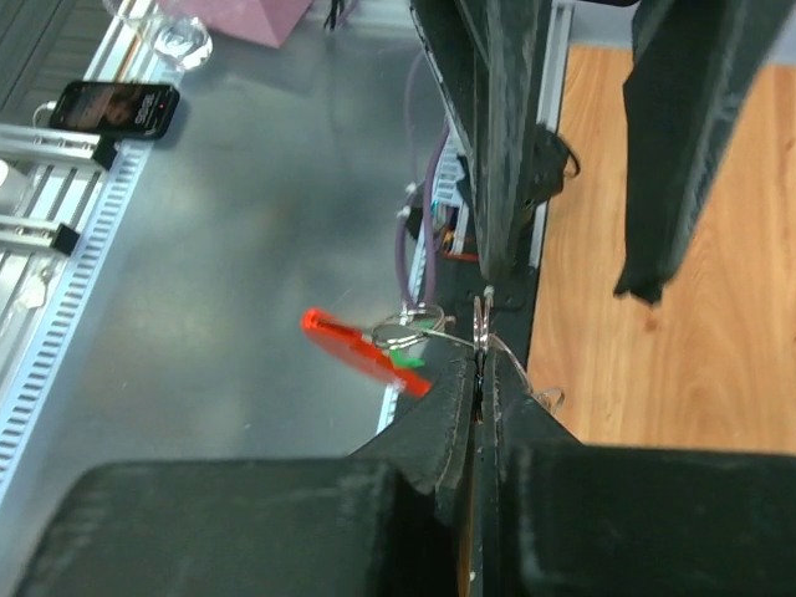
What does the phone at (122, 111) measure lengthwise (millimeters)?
146 mm
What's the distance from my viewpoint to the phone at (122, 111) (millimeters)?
625 mm
